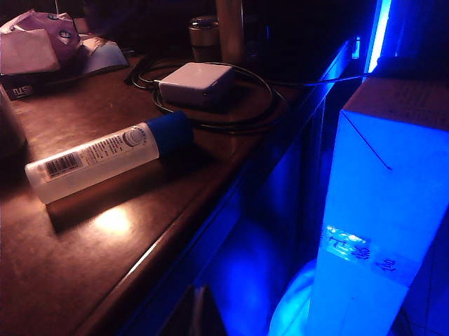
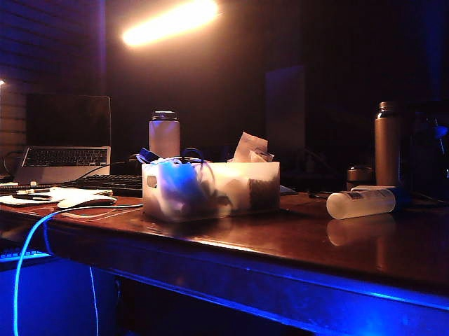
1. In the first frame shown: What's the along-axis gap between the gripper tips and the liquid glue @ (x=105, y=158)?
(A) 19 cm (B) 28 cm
A
